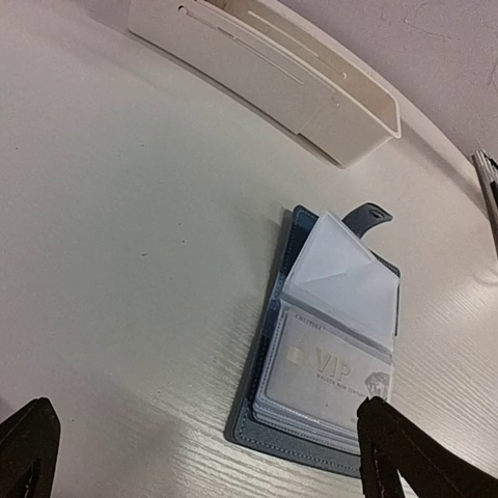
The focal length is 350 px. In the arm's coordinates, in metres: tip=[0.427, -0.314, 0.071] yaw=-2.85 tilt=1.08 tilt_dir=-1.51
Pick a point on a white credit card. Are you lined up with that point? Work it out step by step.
White credit card: at (321, 378)
Where the gripper would land if it went straight down: (151, 434)
Error right in the image ~ 0.088 m
Error up in the image ~ 0.029 m
Image right, in the arm's axes = (cos(yaw), sin(yaw)) = (cos(-2.85), sin(-2.85)) = (-0.958, -0.287)
Image up, in the arm's axes = (-sin(yaw), cos(yaw)) = (0.287, -0.958)
Move = error right * image right + error up * image up = 0.088 * (-0.958, -0.287) + 0.029 * (0.287, -0.958) = (-0.076, -0.053) m
New position = tip + move = (0.427, -0.314) + (-0.076, -0.053) = (0.351, -0.367) m
Distance to move = sqrt((-0.076)**2 + (-0.053)**2) = 0.093 m
Lined up (within 0.02 m)? 0.093 >= 0.02, so no
